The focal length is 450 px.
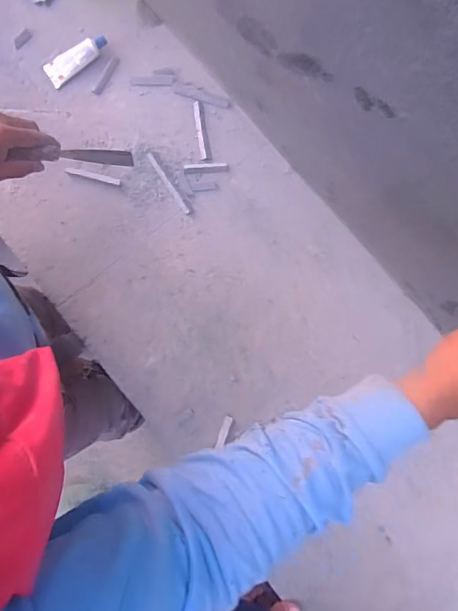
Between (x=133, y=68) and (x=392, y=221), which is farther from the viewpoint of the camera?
(x=133, y=68)

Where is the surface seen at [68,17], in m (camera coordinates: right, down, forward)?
(-0.273, -0.490, 0.701)

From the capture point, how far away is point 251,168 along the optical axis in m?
0.69

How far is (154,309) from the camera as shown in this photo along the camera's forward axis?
68.9 centimetres

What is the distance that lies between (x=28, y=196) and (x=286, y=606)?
0.70 metres

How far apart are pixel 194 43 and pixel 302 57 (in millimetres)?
284

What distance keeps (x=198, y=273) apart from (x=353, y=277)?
0.23 m

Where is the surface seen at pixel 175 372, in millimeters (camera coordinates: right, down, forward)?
(-84, 97, 695)

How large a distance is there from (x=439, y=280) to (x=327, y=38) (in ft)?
1.08

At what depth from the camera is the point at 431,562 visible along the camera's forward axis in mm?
700

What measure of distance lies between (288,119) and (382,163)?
170 millimetres

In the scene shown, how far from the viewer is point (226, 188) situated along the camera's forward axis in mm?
698

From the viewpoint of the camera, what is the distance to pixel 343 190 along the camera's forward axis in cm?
63.8

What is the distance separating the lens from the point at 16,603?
0.23 meters

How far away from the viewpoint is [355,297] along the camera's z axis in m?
0.69

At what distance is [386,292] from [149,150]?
420mm

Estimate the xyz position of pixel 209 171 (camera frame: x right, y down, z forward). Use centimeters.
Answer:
(-3.3, -21.2, 69.6)

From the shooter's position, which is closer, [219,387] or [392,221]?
[392,221]

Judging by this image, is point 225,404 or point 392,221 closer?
point 392,221

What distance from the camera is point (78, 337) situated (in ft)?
2.25

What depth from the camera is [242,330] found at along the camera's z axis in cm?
69.4
